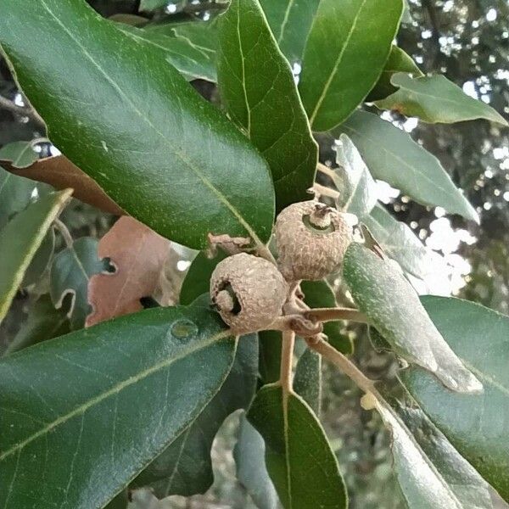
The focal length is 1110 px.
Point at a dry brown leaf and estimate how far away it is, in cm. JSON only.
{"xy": [129, 271], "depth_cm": 22.2}
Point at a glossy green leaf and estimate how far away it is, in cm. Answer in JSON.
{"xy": [202, 432], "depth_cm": 23.1}
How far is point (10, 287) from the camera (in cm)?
18.9
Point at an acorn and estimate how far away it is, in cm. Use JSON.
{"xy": [248, 293], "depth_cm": 16.6}
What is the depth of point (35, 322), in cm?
25.0
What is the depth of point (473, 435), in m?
0.169
